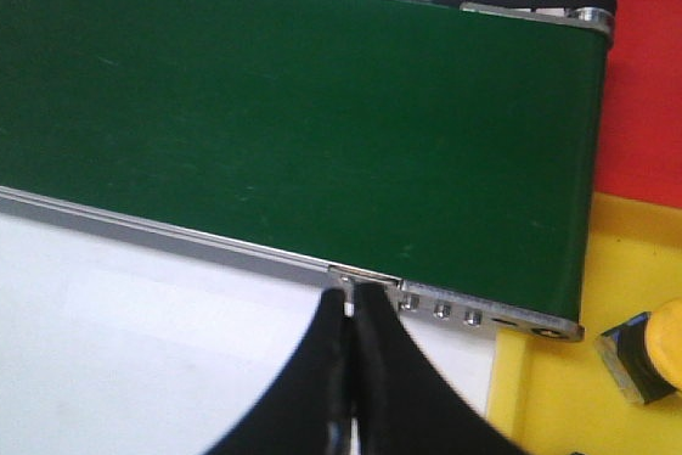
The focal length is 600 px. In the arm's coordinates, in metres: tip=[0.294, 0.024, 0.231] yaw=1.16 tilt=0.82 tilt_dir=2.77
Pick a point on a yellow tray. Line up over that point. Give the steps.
Yellow tray: at (655, 254)
Spot straight below the gripper: (379, 405)
Error right in the picture ≈ 0.152 m
Error up in the picture ≈ 0.081 m
Picture right, in the arm's axes = (cos(yaw), sin(yaw)) = (cos(1.16), sin(1.16)) = (0.399, 0.917)
Picture up, in the arm's axes = (-sin(yaw), cos(yaw)) = (-0.917, 0.399)
Move = error right * picture right + error up * picture up = 0.152 * (0.399, 0.917) + 0.081 * (-0.917, 0.399) = (-0.014, 0.172) m
Target = tip + move = (0.294, 0.024) + (-0.014, 0.172) = (0.280, 0.196) m
Distance to move = sqrt((-0.014)^2 + 0.172^2) = 0.173 m
Lined up before the move (within 0.02 m)? 0.173 >= 0.02, so no
